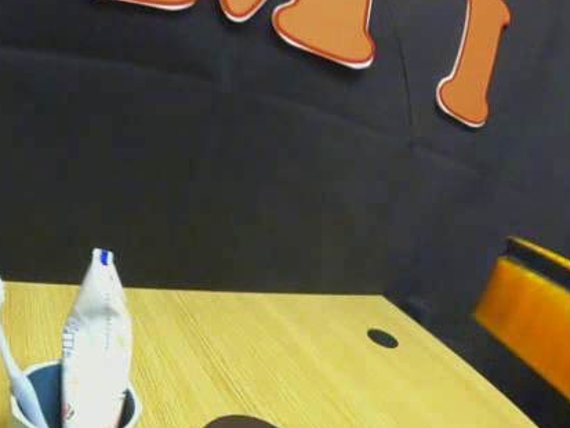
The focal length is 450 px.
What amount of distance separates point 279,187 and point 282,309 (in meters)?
0.21

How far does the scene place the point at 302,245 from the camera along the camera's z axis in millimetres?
683

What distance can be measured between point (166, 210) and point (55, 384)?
1.124 feet

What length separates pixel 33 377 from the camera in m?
0.22

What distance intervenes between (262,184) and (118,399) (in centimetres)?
42.4

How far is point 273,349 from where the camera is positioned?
1.812 feet

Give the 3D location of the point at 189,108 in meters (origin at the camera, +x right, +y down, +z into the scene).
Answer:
(-0.104, -0.142, 0.505)

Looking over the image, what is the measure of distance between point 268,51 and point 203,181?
0.685 feet

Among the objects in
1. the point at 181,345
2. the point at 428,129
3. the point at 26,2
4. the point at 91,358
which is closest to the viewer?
the point at 91,358

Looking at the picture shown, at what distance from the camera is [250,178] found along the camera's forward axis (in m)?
0.59

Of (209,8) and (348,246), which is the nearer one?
(209,8)

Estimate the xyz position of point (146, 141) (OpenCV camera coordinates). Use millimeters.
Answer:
(-156, -98, 495)

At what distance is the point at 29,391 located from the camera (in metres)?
0.19

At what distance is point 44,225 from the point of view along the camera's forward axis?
0.47 meters

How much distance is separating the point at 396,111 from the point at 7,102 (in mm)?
539

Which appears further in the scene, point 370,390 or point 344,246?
point 344,246

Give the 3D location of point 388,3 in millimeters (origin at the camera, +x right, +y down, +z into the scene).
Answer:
(193, -340, 579)

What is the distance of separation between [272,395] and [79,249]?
0.31m

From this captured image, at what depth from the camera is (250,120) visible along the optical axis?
1.831 ft

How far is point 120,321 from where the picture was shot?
21.4cm

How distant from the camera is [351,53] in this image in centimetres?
58.6

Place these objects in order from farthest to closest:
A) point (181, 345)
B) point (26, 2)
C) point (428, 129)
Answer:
1. point (428, 129)
2. point (181, 345)
3. point (26, 2)
